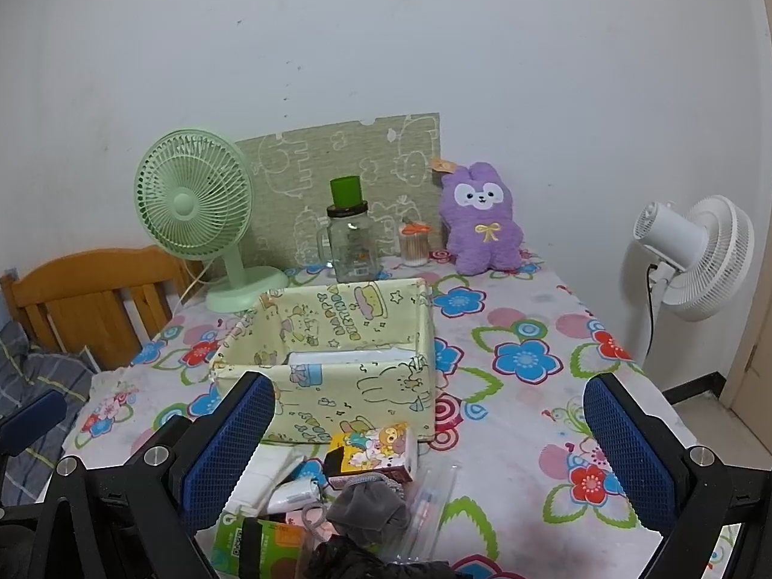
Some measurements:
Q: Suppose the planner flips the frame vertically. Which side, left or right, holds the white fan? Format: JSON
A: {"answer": "right"}
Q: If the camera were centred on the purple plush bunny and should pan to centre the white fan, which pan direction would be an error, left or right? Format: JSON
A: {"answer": "left"}
